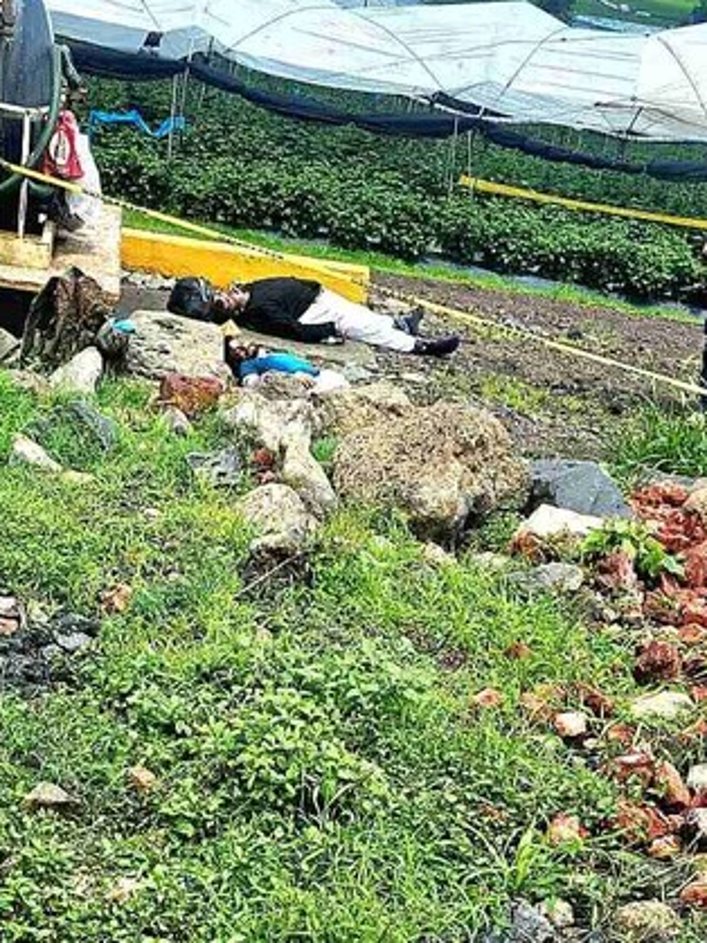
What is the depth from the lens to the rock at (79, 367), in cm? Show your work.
Edges: (50, 374), (102, 374)
True size across the line of sight ≈ 28.7 cm
Apparent size = 102 - 50 = 52 px
Focal length ≈ 1200 px
Distance from the camera = focal length * true size / apparent size = 1200 * 28.7 / 52 = 662.3 cm
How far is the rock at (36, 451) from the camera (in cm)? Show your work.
Edges: (11, 440), (61, 471)
True size across the line of sight ≈ 25.4 cm
Apparent size = sqrt((61 - 11)^2 + (471 - 440)^2) = 59 px
Distance from the camera = focal length * true size / apparent size = 1200 * 25.4 / 59 = 516.6 cm
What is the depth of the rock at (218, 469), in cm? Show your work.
Edges: (188, 463), (243, 463)
True size across the line of sight ≈ 25.0 cm
Apparent size = 243 - 188 = 55 px
Distance from the camera = focal length * true size / apparent size = 1200 * 25.0 / 55 = 545.5 cm
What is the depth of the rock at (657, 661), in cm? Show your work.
Edges: (634, 662), (681, 662)
True size across the line of sight ≈ 17.2 cm
Apparent size = 681 - 634 = 47 px
Distance from the camera = focal length * true size / apparent size = 1200 * 17.2 / 47 = 439.1 cm
